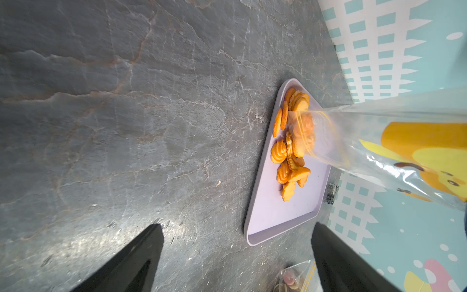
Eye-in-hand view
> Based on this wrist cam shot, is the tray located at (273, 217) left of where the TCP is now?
No
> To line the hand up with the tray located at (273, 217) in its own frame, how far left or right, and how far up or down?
Right: 0.076 metres, down: 0.187 metres
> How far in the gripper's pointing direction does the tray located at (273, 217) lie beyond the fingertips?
0.166 metres
